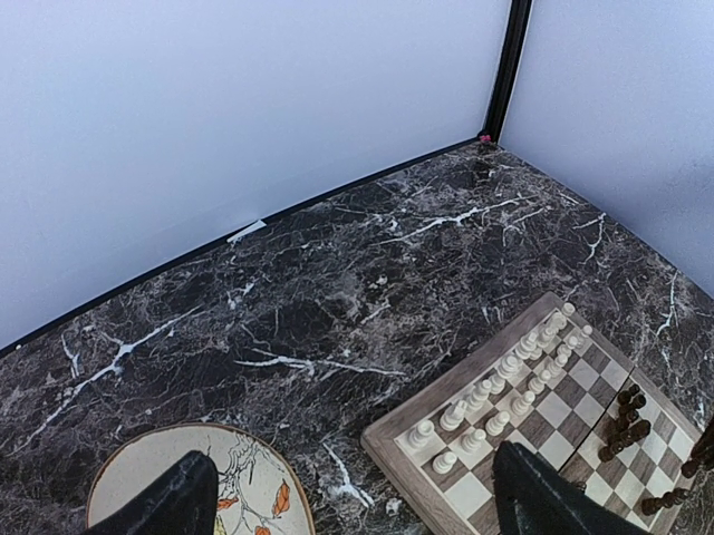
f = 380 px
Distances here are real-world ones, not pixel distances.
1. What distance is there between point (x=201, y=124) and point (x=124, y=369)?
From point (x=201, y=124) to point (x=124, y=369) it is 29.0 centimetres.
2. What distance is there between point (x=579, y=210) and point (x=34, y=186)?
From point (x=579, y=210) to point (x=34, y=186) it is 79.8 centimetres.
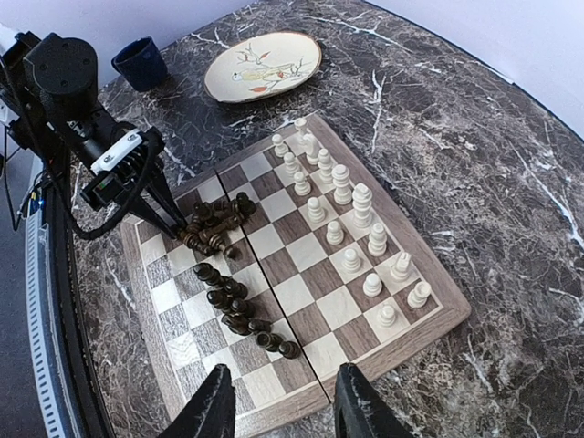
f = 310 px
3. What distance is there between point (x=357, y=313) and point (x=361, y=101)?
From point (x=357, y=313) to point (x=361, y=101) it is 29.1 centimetres.
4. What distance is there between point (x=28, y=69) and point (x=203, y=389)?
From point (x=28, y=69) to point (x=203, y=389) it is 27.6 centimetres.
